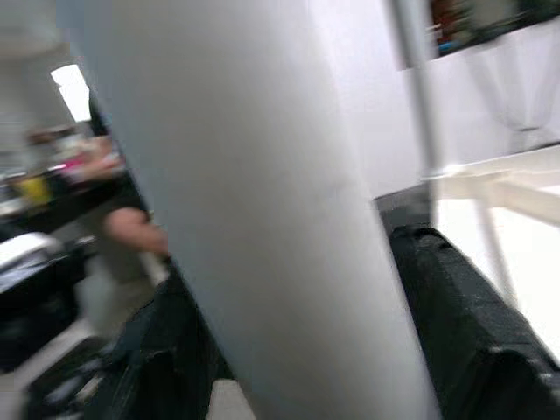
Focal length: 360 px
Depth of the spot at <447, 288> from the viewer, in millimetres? 65
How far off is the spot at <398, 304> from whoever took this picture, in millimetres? 65
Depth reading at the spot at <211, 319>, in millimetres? 63
